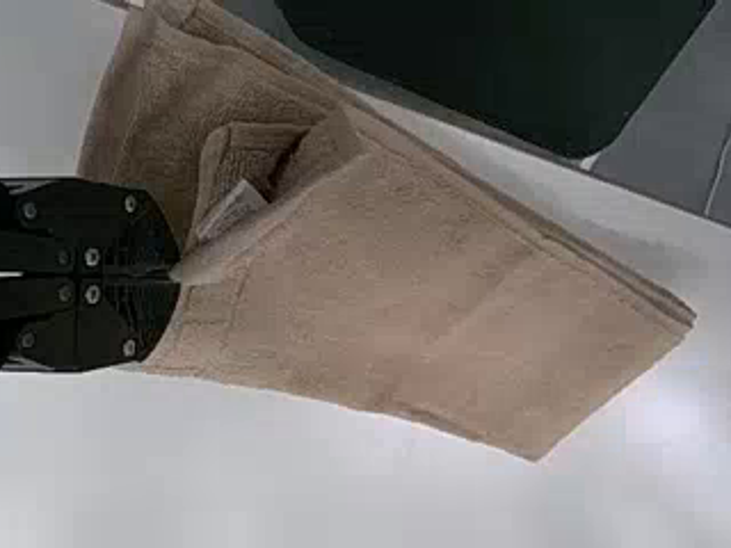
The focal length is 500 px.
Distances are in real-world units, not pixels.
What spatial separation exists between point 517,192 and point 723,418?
0.391 m

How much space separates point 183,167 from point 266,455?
256mm

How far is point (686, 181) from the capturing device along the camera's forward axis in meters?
1.350

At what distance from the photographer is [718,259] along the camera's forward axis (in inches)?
14.31

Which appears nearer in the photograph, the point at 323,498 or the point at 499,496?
the point at 323,498

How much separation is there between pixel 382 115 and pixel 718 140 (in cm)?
140.3

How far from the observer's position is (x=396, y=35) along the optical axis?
0.657m

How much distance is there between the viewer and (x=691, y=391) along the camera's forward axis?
1.513ft

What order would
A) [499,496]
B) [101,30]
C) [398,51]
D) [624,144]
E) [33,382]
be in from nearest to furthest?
[101,30]
[33,382]
[499,496]
[398,51]
[624,144]

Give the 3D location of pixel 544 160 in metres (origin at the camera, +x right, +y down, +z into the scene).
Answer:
(0.102, -0.065, 0.288)

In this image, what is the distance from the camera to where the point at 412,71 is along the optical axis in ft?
2.254

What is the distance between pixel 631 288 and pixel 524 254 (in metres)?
0.076

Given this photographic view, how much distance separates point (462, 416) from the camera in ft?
1.181

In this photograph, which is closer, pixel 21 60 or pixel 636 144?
pixel 21 60

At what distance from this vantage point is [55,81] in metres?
0.207

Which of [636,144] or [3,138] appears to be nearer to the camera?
[3,138]

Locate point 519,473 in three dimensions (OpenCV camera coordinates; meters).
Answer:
(0.151, 0.196, 0.492)

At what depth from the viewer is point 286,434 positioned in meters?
0.382

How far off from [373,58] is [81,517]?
61.2cm

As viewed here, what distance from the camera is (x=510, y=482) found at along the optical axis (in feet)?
1.636

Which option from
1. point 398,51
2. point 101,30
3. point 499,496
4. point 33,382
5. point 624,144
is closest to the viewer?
point 101,30

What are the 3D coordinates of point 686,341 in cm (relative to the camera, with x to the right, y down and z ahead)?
(26.1, 5.5, 41.2)

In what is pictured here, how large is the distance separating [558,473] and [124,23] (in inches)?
20.60
